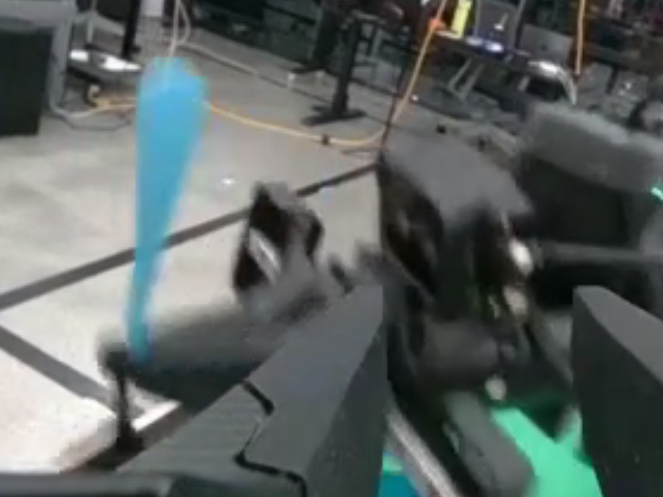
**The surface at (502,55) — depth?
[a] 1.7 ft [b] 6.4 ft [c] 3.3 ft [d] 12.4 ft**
[d]

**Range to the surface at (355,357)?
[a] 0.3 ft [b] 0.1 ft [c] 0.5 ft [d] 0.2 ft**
[a]

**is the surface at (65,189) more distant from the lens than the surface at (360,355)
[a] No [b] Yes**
[b]

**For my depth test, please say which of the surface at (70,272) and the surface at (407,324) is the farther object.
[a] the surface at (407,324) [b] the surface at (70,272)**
[b]

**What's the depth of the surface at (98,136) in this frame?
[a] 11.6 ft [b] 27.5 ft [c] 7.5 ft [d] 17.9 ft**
[a]

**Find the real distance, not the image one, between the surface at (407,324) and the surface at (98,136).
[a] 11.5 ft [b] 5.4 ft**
[a]

